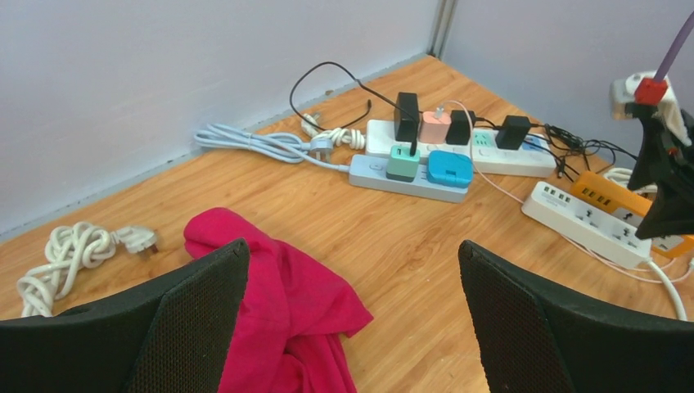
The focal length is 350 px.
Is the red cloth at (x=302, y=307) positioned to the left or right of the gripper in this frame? Hmm, left.
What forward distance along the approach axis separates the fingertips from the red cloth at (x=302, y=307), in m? Roughly 0.059 m.
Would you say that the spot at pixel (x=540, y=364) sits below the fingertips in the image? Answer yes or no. Yes.
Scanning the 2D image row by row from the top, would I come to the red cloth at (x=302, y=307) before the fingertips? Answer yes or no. No.
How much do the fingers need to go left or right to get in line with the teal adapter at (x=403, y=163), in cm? From here, 6.5 cm to the right.
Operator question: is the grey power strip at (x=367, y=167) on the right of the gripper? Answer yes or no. yes
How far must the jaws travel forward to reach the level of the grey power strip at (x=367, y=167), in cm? About 29.3 cm along the axis.
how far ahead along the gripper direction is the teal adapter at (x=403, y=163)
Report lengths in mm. Around 268 mm to go.
